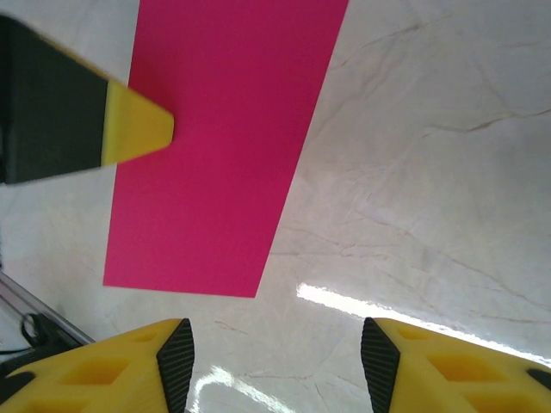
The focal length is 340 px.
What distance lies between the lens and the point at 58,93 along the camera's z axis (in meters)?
0.123

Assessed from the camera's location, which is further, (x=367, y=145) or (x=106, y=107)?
(x=367, y=145)

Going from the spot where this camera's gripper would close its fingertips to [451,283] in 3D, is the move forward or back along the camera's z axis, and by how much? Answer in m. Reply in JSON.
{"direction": "forward", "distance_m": 0.061}

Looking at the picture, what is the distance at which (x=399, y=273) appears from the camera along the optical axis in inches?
6.61

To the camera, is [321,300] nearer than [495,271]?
No

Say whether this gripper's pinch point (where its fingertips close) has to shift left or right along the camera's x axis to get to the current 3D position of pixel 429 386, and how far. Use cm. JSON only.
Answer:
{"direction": "right", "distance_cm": 2.5}

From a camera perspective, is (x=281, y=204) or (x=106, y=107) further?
(x=281, y=204)

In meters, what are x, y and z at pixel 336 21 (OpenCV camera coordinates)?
(0.033, -0.095, 0.172)

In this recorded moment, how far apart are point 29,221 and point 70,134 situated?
0.429m

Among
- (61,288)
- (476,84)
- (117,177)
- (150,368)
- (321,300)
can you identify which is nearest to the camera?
(150,368)

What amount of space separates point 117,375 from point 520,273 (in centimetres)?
15.1

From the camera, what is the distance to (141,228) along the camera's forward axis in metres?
0.182

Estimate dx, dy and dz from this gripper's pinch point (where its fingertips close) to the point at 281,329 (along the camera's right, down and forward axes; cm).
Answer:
(0.5, 4.3, 12.4)

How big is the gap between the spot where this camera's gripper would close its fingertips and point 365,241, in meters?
0.098

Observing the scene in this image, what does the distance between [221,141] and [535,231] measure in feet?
0.482

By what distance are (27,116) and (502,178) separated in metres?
0.185

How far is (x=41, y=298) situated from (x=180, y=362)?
0.496 meters

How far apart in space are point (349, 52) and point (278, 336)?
17.3 centimetres

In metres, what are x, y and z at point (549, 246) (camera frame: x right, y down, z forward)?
(0.109, 0.015, 0.132)

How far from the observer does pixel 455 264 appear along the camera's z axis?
153 millimetres

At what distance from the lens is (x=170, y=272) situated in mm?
195

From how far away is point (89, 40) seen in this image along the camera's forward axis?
0.323 metres

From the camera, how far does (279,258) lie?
212mm

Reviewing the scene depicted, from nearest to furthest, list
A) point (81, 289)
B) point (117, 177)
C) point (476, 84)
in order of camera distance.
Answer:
point (476, 84), point (117, 177), point (81, 289)

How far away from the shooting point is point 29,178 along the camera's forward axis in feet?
0.425

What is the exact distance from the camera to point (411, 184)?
0.160 m

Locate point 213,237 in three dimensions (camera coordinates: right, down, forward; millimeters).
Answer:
(-34, 17, 197)
